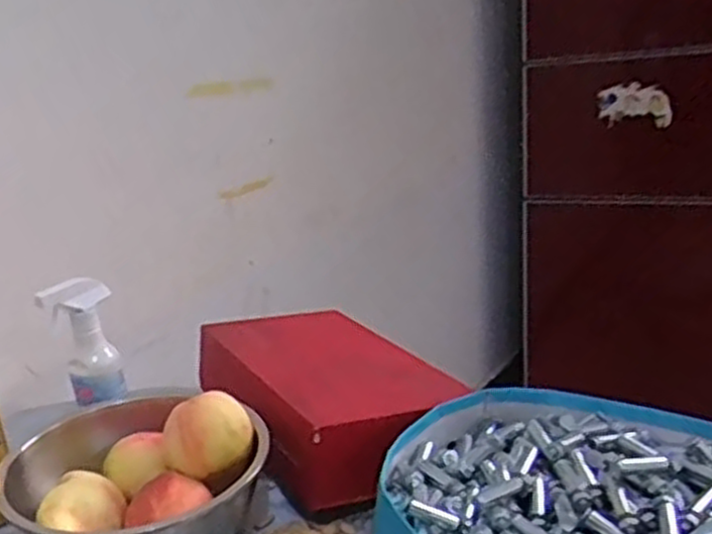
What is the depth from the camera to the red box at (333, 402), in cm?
84.2
